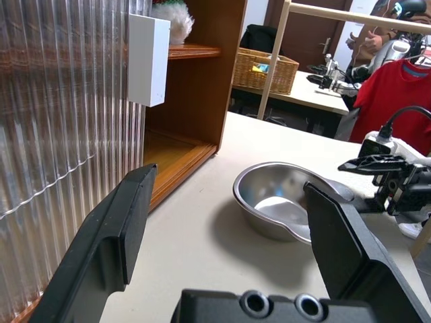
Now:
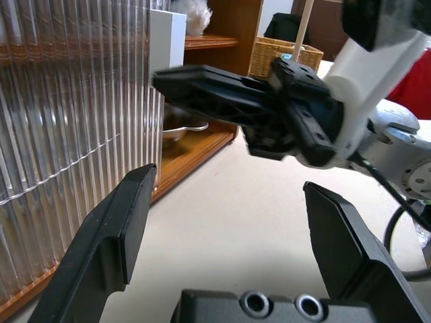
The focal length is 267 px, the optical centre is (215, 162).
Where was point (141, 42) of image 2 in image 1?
[119, 51]
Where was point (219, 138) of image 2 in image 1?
[201, 151]
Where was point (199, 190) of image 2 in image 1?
[184, 210]
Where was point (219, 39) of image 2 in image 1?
[201, 48]
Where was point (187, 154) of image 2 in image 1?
[169, 171]
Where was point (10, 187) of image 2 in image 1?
out of view
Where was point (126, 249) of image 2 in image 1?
on the gripper
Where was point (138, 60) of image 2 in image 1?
[115, 71]
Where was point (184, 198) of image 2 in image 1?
[167, 219]
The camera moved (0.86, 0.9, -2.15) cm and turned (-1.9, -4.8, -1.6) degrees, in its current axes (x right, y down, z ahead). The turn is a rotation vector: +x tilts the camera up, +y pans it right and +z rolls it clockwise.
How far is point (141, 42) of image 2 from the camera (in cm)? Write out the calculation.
Same point in image 1: (119, 51)
Lens distortion: small
Corrected for the turn = (119, 51) rotated by (1.9, 4.8, 1.6) degrees = (146, 41)
Shift in x = 146 − 141 = 5 px, too small to triangulate
Depth ≈ 19.5 cm
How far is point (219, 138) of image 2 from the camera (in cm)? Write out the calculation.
Same point in image 1: (201, 151)
Lens distortion: small
Corrected for the turn = (201, 151) rotated by (1.9, 4.8, 1.6) degrees = (224, 142)
Shift in x = 224 − 219 = 5 px, too small to triangulate
Depth ≈ 43.1 cm
